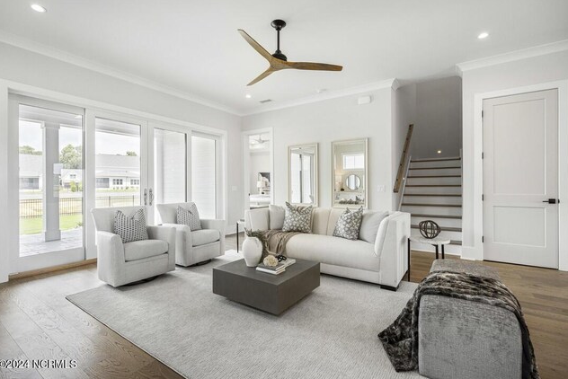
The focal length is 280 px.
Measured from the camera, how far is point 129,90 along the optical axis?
14.9 feet

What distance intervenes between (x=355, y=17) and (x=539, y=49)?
2.76 meters

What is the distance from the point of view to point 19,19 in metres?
2.96

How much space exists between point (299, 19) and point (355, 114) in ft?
8.40

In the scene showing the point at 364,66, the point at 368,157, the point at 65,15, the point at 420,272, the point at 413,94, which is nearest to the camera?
the point at 65,15

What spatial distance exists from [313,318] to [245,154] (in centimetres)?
494

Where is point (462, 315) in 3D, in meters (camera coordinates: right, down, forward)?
(1.01, 0.71, 1.57)

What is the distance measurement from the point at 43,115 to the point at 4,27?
1.04 m

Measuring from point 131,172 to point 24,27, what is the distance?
220 centimetres

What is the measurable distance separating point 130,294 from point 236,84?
3679 mm

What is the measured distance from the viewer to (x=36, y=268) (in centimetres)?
363

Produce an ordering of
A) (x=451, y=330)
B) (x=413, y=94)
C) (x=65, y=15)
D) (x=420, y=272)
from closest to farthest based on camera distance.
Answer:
(x=451, y=330) < (x=65, y=15) < (x=420, y=272) < (x=413, y=94)

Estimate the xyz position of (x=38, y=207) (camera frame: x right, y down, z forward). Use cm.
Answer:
(-328, 24, 368)

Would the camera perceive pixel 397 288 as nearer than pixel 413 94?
Yes

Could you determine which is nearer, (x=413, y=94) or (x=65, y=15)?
(x=65, y=15)

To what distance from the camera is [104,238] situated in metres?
3.12

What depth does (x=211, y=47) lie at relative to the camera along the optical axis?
359cm

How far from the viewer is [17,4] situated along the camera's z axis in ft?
8.87

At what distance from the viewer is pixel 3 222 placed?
3.29 meters

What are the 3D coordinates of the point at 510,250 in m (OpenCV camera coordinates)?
(3.24, 0.87, 3.97)

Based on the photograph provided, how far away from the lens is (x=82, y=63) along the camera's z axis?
3922 mm

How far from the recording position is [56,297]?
9.35 feet
